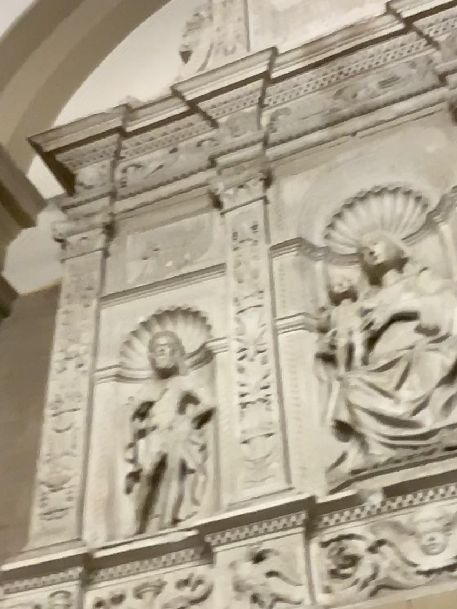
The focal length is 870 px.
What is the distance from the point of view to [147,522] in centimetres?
222

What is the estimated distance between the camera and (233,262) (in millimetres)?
2666

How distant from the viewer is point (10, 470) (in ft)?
8.97

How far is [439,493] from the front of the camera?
6.16 feet

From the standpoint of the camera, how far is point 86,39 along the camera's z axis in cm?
414

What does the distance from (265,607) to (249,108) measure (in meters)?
1.82

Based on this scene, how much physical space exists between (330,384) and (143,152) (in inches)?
52.8

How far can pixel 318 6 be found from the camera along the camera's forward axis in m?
3.34

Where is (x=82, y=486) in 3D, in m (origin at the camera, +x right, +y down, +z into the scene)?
(-0.39, 0.49, 2.33)

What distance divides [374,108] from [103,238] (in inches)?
39.2

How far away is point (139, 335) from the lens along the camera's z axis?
2.66 meters

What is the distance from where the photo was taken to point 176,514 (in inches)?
86.5

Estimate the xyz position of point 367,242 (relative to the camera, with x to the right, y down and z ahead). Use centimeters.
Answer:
(40, -18, 254)

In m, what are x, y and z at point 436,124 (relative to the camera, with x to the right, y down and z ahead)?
(0.65, -0.56, 2.73)

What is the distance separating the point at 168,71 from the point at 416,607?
7.75 ft

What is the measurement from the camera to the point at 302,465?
6.91 ft
